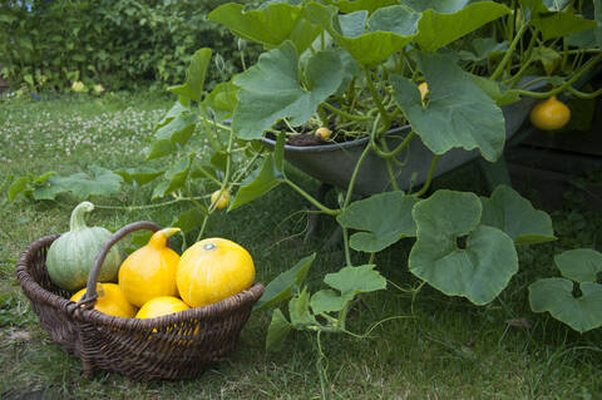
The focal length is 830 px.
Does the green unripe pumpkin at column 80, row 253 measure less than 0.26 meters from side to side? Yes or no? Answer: Yes.
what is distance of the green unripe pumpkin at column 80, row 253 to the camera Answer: 1.80 meters.
